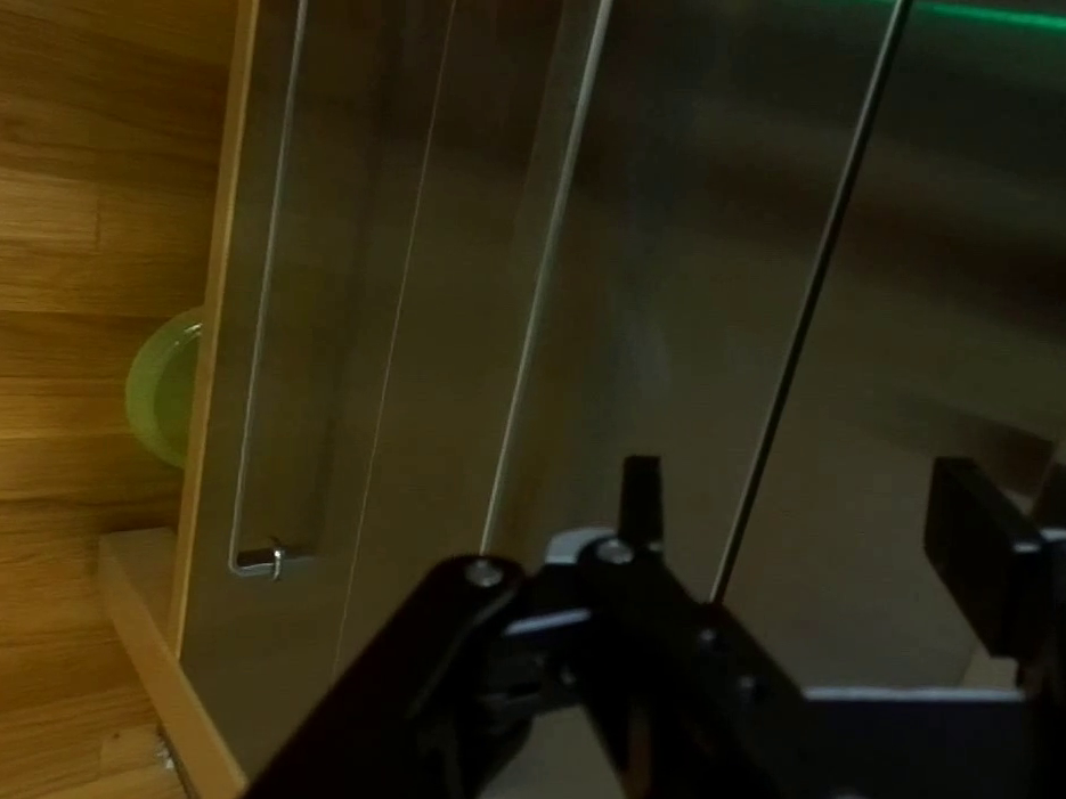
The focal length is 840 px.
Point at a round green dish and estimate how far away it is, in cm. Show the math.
Position in the image: (162, 372)
Opposite edges: (152, 453), (167, 322)
Size in pixels = sqrt((167 - 152)^2 + (453 - 322)^2) = 132 px
Actual size: about 12.6 cm
Distance = focal length * actual size / size in pixels = 840 * 12.6 / 132 = 80.2 cm
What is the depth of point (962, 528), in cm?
15.2
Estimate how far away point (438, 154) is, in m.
0.38
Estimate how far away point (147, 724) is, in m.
0.90
